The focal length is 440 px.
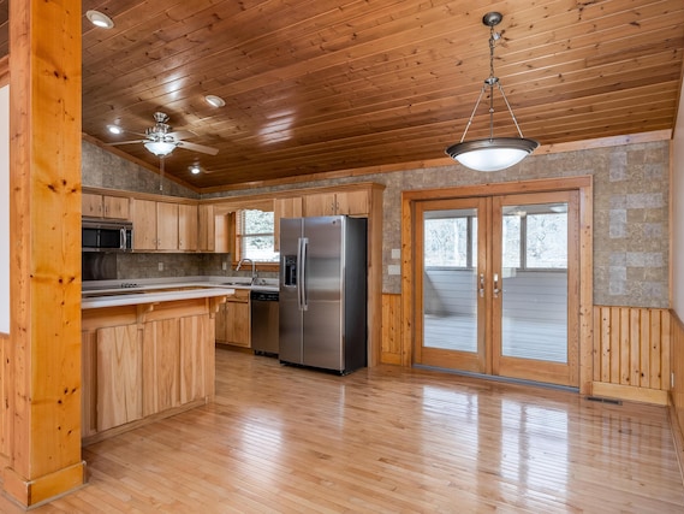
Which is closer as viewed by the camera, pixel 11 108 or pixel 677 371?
pixel 11 108

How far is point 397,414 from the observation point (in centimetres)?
380

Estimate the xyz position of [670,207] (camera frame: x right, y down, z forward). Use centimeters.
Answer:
(294, -44, 402)

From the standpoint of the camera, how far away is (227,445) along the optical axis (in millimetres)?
3142

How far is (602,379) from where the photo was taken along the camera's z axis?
432 centimetres

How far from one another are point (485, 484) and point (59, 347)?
2.59 m

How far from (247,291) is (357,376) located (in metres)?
2.06

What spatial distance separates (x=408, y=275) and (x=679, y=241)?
2.67 meters

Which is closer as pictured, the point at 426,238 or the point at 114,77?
the point at 114,77

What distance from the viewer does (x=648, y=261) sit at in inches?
163

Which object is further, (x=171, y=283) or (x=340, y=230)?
(x=171, y=283)

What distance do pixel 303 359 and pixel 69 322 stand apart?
10.4 feet

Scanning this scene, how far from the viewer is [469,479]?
8.84 feet

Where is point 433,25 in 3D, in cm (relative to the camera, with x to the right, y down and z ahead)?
(63, -160, 308)

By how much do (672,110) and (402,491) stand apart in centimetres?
374

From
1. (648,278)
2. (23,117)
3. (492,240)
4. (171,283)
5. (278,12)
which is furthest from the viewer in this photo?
(171,283)

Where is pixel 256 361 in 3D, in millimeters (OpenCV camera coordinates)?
(-1112, 1361, 5731)

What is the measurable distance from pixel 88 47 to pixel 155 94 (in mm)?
739

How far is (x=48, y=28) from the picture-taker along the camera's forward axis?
240 cm

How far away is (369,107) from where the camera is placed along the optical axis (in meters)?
4.27

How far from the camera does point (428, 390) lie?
449 centimetres

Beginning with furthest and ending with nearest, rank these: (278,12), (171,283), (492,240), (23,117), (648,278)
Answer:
1. (171,283)
2. (492,240)
3. (648,278)
4. (278,12)
5. (23,117)

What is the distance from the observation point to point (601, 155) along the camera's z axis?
4323 millimetres
